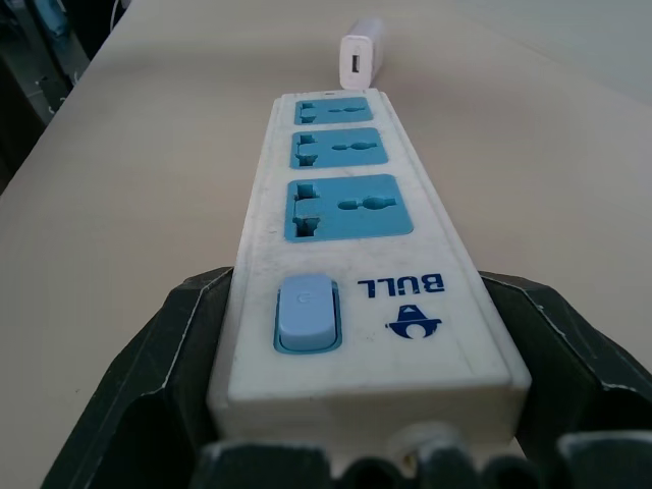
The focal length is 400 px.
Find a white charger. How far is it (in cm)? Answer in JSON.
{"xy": [361, 48], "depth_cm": 26.9}
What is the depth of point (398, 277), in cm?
8.4
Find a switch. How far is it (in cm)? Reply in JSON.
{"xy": [307, 305], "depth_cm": 7.4}
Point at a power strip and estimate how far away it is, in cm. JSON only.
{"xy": [363, 328], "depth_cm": 7.4}
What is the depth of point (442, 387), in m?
0.07
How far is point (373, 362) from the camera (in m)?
0.07
